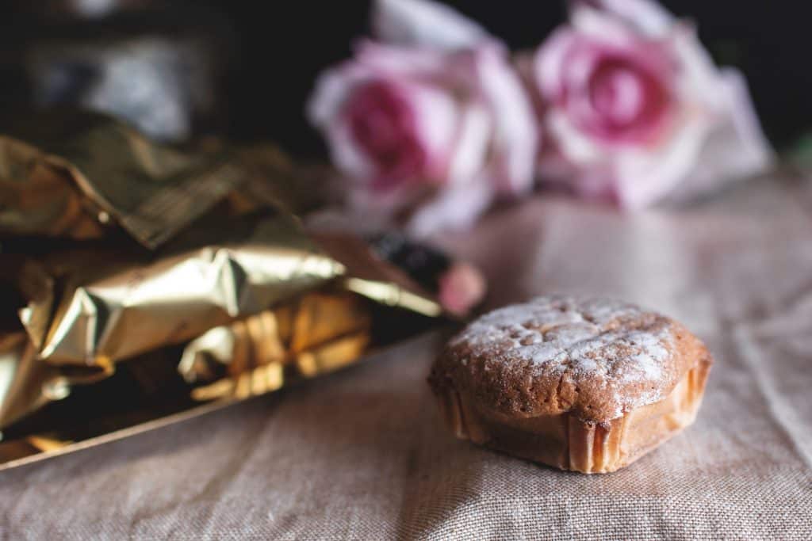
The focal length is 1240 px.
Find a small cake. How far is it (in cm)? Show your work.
Position in the image: (572, 380)
Edges: (431, 382), (706, 378)
Size in the image = √((706 - 431)² + (382 - 378)²) = 275 px
True size ≈ 7.0 cm
Distance from the camera = focal length · true size / size in the image = 1240 · 7.0 / 275 = 31.6 cm
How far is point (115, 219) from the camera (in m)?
0.355
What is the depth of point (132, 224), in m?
0.352
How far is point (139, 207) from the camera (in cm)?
35.9
